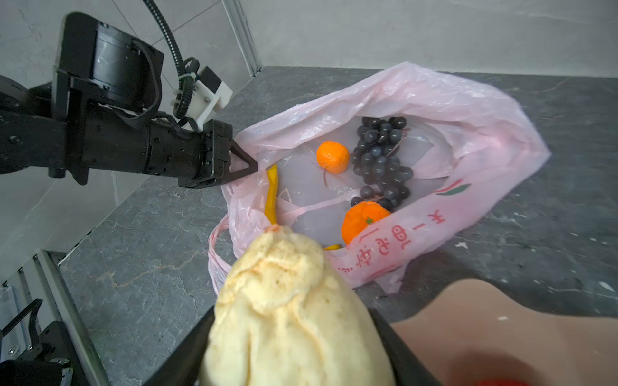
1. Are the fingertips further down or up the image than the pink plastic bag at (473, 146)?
Down
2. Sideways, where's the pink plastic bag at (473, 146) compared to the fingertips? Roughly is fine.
Right 20 cm
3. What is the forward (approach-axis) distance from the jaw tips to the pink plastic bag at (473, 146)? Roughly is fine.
17 cm
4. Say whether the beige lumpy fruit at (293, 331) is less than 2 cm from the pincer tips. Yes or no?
No
